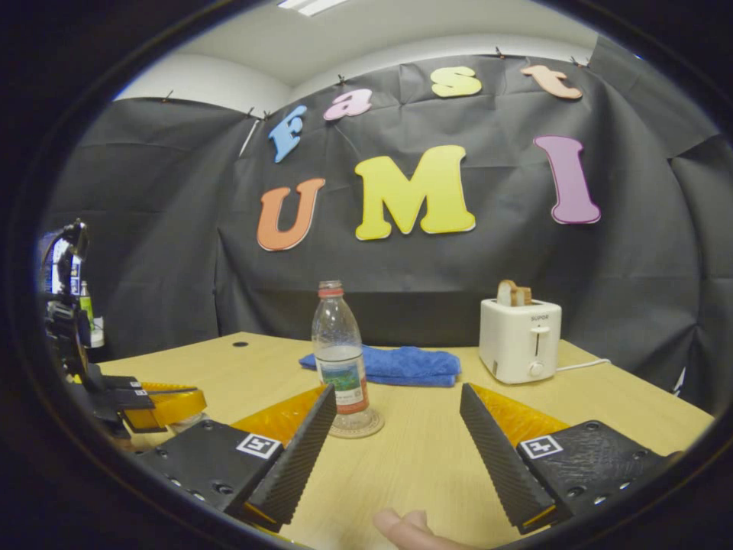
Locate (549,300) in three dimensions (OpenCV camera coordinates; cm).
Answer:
(45.8, 7.2, 49.8)

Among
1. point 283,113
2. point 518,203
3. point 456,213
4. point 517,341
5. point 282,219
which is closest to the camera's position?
point 517,341

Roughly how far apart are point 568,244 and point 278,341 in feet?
3.068

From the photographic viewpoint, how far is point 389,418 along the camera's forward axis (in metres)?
0.307

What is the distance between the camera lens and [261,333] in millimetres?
982

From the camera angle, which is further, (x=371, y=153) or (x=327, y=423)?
(x=371, y=153)

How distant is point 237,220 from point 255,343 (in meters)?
0.723

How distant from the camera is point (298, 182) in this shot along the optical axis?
0.945 metres

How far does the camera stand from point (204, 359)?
0.551 m

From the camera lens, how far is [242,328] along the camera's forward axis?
3.395 feet

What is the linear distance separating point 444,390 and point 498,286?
0.966 ft

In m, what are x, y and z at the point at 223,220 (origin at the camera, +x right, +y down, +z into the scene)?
(-0.799, -0.338, 1.166)

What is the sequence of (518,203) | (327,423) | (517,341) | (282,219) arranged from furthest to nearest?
(282,219)
(518,203)
(517,341)
(327,423)

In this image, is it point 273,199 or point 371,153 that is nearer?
point 371,153

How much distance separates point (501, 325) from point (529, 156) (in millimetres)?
526

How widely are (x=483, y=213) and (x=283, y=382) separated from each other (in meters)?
0.650

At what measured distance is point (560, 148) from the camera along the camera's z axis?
423 millimetres

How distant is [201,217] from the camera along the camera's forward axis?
3.511 ft

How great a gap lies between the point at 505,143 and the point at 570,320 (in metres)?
0.595

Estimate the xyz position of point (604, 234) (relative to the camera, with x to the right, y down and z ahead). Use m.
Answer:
(0.582, -0.125, 0.389)

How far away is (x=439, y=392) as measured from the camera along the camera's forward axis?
382mm

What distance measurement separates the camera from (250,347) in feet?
2.302

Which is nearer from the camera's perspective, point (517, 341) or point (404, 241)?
point (517, 341)
